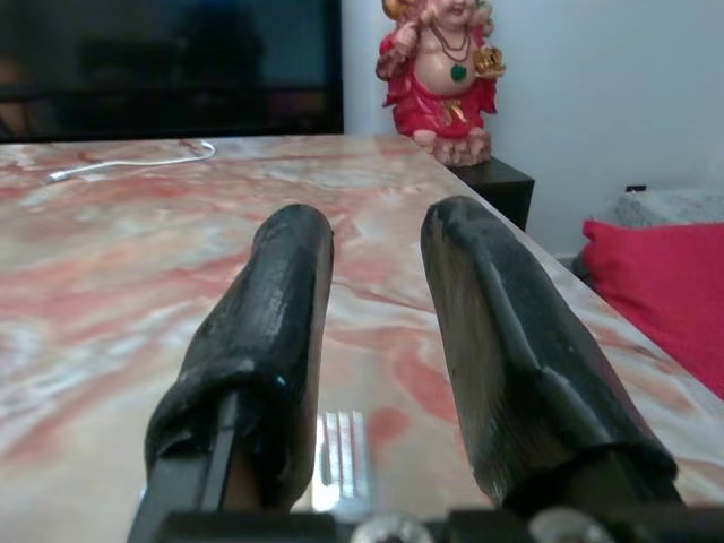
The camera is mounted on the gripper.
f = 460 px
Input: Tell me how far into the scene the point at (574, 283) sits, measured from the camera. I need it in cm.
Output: 34.5 centimeters
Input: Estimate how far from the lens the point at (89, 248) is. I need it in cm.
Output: 38.2 centimeters
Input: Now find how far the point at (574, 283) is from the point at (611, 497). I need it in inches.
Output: 12.2 inches
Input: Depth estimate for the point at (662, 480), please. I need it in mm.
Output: 62 millimeters
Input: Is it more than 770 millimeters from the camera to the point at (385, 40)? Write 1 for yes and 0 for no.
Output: 1
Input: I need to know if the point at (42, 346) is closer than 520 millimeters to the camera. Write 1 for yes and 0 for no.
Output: 1
